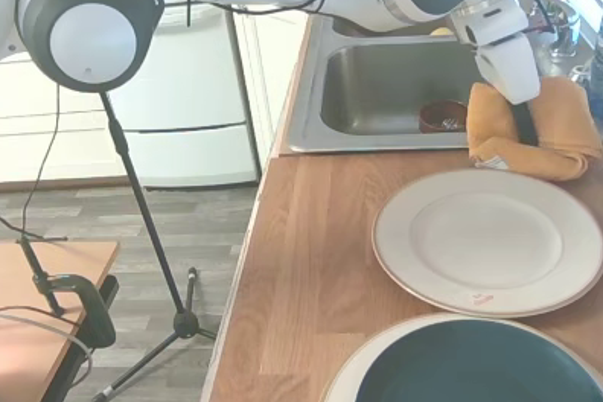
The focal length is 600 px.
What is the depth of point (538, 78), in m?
0.699
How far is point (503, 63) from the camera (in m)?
0.701
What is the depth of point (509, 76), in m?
0.702
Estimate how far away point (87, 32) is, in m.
0.480
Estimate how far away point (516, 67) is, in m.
0.699
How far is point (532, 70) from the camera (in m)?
0.698
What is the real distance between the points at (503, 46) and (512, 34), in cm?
1.7
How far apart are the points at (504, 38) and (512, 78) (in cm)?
4.9
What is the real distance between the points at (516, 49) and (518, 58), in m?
0.011
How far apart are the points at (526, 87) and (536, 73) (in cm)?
2.0
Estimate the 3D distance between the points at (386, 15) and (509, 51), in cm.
15.3
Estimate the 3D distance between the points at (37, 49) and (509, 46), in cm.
50.6
